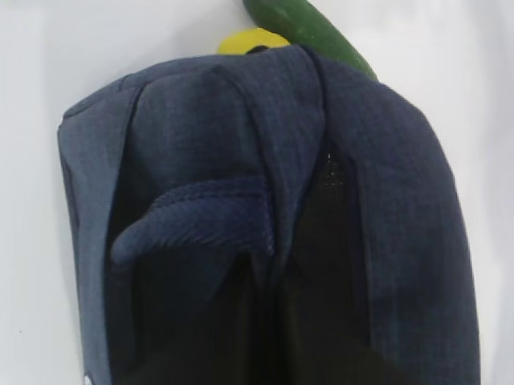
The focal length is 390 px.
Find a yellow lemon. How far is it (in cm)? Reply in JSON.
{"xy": [252, 40], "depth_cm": 30.4}
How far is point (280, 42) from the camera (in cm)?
31.1
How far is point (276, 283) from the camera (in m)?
0.10
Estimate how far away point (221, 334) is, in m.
0.08
